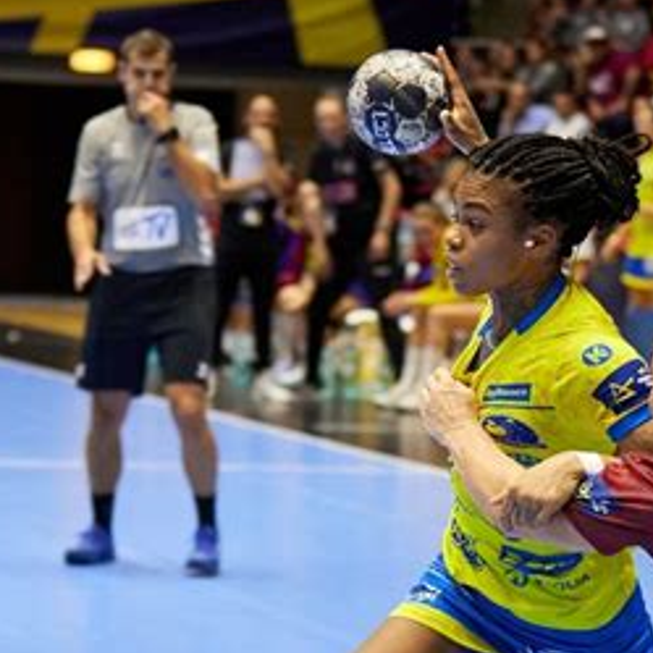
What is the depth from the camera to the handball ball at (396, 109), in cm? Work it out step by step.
Edges: (396, 49), (396, 156)
Real size across the view ≈ 24.6 cm
Apparent size = 156 - 49 = 107 px
Focal length ≈ 2440 px
Distance = focal length · real size / apparent size = 2440 · 24.6 / 107 = 561.0 cm
